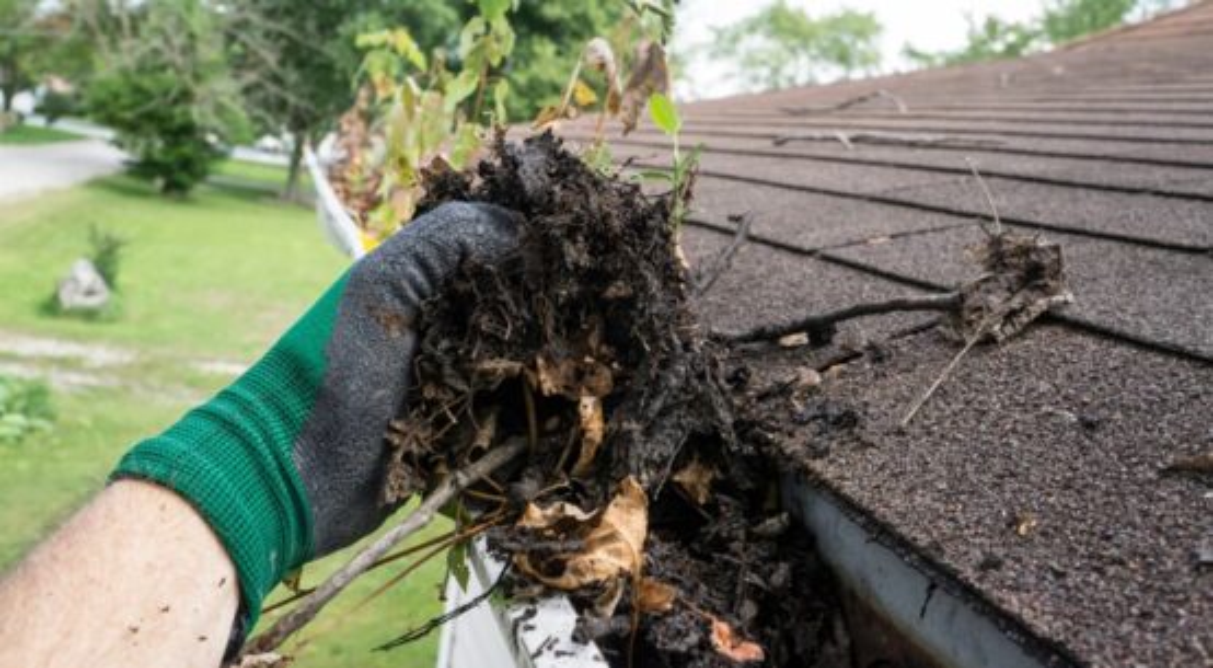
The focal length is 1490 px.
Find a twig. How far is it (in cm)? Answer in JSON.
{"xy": [384, 546], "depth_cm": 55.8}
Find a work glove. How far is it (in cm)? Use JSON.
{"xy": [318, 406], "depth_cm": 58.3}
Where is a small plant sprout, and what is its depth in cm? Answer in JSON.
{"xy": [679, 160], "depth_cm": 76.6}
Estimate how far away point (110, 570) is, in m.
0.54
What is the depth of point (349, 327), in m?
0.59
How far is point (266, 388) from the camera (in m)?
0.58
